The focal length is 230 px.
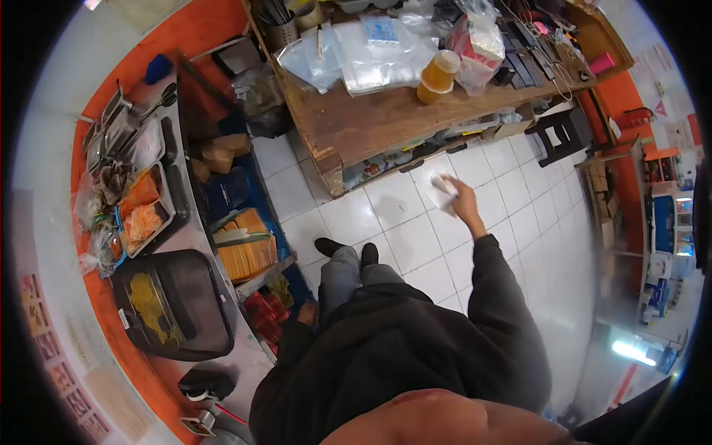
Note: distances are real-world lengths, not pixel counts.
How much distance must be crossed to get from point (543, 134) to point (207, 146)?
248.6cm

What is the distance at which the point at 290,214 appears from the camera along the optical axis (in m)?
1.408

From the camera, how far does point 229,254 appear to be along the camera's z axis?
1.019 meters

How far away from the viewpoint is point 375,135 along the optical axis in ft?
1.838

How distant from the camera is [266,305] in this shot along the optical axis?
3.584ft

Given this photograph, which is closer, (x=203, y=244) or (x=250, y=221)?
(x=203, y=244)

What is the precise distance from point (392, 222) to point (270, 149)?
0.932 meters

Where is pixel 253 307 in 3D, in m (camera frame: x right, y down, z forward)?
(-0.545, 0.454, 0.995)

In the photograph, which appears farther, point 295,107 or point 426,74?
point 295,107

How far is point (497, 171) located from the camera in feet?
4.908

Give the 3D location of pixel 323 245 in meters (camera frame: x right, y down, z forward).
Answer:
(-0.232, 0.170, 1.354)

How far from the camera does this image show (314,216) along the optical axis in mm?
1387

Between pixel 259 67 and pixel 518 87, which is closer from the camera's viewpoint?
pixel 518 87

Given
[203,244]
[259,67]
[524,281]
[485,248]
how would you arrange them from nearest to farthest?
[485,248], [203,244], [259,67], [524,281]

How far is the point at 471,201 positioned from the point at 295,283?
1035 millimetres

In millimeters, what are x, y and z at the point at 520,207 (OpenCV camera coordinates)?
(1291, -80, 1534)

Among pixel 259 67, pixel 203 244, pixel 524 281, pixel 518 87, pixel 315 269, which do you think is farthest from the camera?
pixel 524 281

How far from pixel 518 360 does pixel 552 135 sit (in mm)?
2209

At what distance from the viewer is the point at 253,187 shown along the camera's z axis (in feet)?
3.936

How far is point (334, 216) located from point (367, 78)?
0.916m

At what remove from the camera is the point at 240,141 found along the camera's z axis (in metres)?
1.115

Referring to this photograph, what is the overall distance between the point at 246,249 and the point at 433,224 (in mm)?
1125

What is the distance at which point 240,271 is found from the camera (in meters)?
1.026
